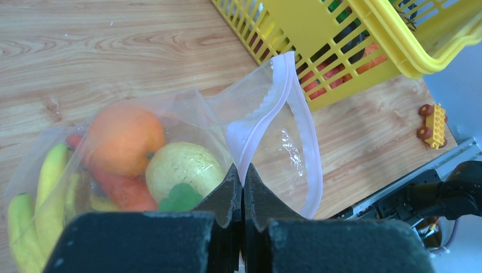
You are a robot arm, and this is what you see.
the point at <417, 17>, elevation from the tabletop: 13.4 cm
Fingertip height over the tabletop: 22.2 cm
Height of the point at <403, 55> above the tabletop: 22.8 cm
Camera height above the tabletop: 36.1 cm
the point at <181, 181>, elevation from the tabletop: 13.6 cm
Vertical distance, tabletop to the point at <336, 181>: 0.0 cm
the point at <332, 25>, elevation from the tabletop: 18.0 cm
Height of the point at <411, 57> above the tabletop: 23.4 cm
